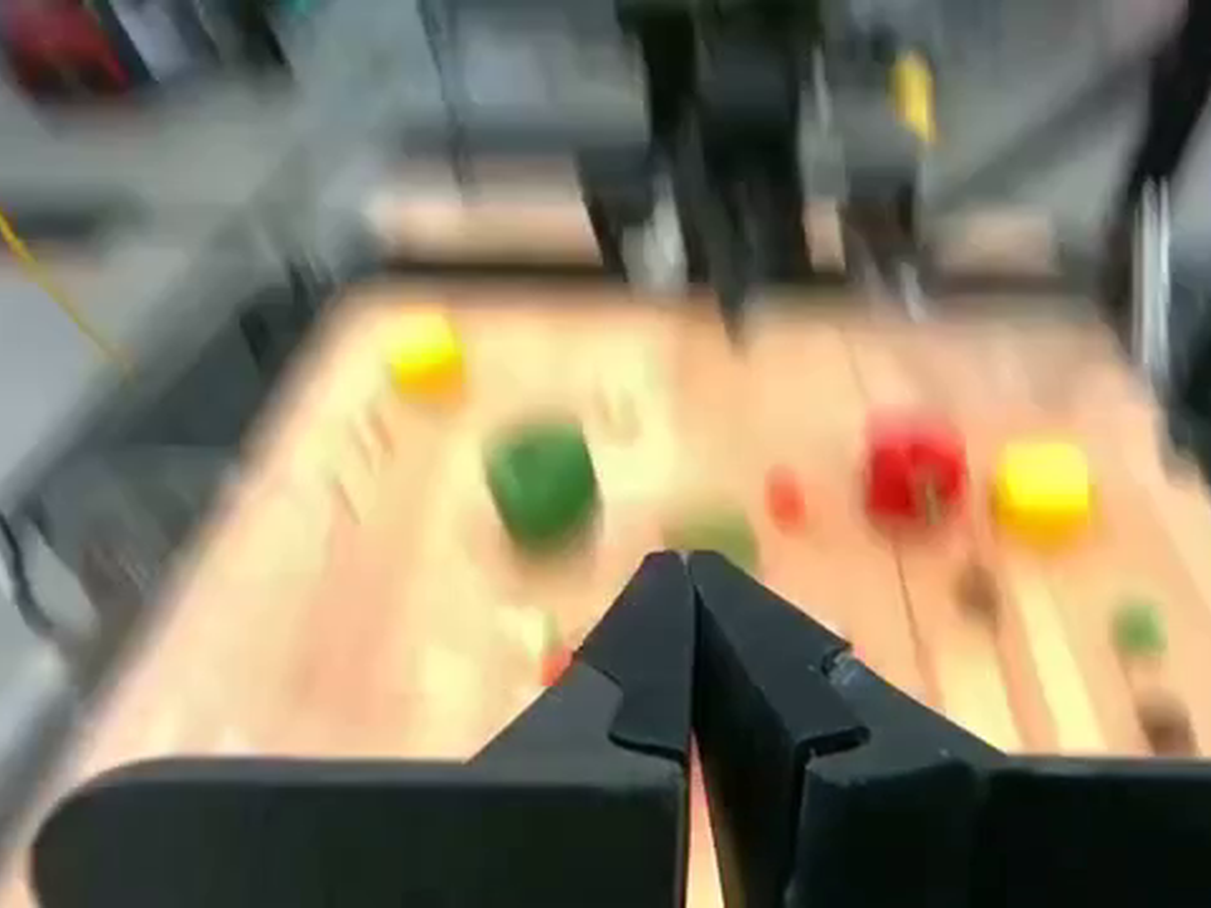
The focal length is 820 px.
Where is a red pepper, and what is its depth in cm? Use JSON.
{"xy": [914, 450], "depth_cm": 53.4}
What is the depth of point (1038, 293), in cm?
74.0
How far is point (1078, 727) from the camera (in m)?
0.45
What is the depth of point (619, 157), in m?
0.47
